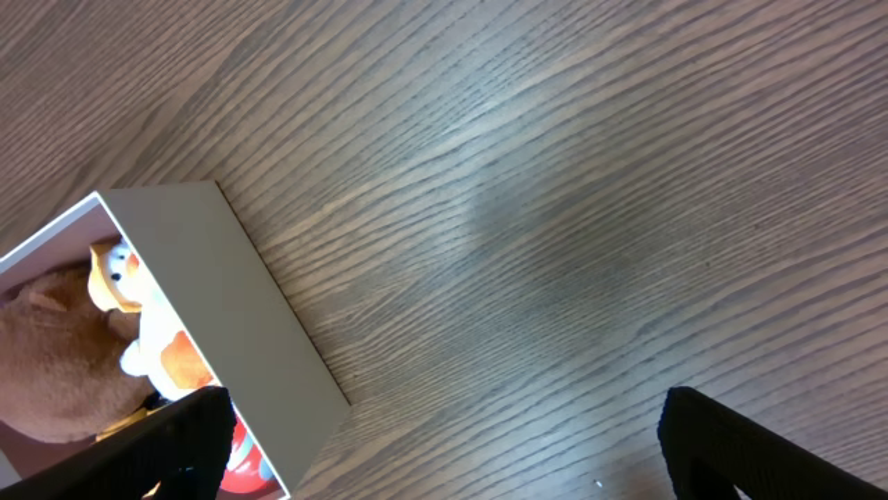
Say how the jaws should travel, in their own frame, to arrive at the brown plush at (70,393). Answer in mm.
The hand-frame displacement from the fingertips to the brown plush at (70,393) is 235 millimeters left, 130 millimeters down and 145 millimeters forward.

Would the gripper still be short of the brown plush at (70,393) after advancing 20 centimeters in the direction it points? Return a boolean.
false

